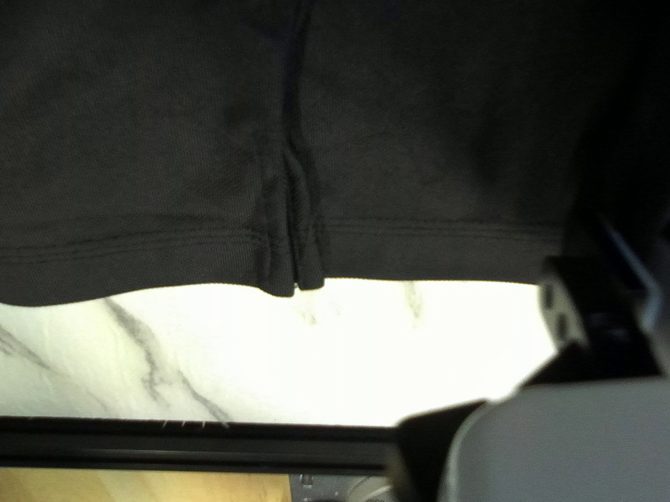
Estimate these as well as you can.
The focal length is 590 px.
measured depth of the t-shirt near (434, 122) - 145 millimeters
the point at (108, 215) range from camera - 157 millimeters
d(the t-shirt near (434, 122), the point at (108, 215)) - 87 millimeters
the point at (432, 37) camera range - 133 millimeters
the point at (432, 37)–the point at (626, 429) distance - 96 millimeters
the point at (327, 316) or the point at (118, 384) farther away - the point at (118, 384)
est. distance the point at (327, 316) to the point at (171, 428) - 108 millimeters
